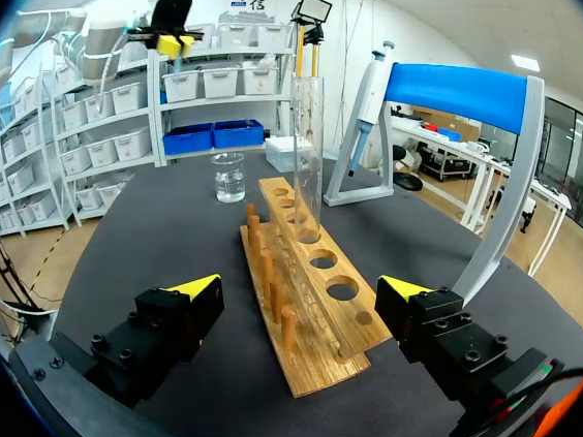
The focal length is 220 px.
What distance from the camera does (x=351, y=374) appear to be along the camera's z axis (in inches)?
5.42

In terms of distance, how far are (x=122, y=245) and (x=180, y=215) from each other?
0.126 meters

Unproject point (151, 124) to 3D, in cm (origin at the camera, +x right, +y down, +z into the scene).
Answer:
(-114.9, -73.1, 137.8)

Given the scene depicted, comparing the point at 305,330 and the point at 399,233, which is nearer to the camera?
the point at 305,330

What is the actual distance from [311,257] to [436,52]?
4283mm

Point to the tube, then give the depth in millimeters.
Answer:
(307,156), 138 millimeters

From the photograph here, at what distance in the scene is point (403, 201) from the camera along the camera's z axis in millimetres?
420

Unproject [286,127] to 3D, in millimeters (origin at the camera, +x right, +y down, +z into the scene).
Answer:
(-57, -981, 2217)

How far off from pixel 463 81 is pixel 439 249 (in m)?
0.249

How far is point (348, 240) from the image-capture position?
1.036 ft

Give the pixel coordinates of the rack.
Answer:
(323, 318)

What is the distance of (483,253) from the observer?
147 millimetres

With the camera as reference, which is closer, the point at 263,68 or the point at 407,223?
the point at 407,223

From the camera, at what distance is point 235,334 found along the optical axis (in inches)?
7.36

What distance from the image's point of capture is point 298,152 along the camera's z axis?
0.456 feet

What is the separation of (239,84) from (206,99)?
11.78 inches

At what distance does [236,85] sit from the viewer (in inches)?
58.28

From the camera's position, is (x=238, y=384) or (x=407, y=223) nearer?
(x=238, y=384)

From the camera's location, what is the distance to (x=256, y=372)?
154 millimetres
